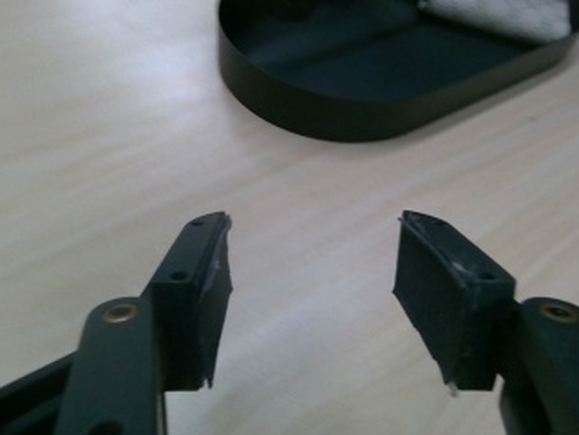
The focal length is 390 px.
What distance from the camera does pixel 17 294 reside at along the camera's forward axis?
0.485ft

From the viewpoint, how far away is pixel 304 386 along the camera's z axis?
14.3 cm

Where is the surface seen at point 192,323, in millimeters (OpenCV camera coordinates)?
(-18, 20, 73)

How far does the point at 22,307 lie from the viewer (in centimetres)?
14.5

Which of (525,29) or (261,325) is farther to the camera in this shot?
(525,29)

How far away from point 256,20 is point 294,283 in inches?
7.86

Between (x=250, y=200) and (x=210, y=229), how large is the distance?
94 mm

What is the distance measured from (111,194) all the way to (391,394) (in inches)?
5.77

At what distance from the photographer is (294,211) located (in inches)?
7.38

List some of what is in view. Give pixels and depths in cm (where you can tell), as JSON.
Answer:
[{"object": "tray", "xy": [344, 113], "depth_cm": 20.1}, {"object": "pouch", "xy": [505, 15]}]

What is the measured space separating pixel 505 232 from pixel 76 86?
0.243 metres

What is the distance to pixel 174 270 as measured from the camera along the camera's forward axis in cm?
7.6

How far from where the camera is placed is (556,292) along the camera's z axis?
0.591ft

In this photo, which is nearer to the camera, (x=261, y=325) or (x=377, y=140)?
(x=261, y=325)

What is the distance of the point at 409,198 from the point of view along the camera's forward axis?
0.202 m

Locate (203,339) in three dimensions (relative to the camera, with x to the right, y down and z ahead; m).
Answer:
(-0.017, 0.024, 0.076)

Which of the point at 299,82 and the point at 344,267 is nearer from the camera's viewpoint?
the point at 344,267

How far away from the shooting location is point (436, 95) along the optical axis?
0.697 feet
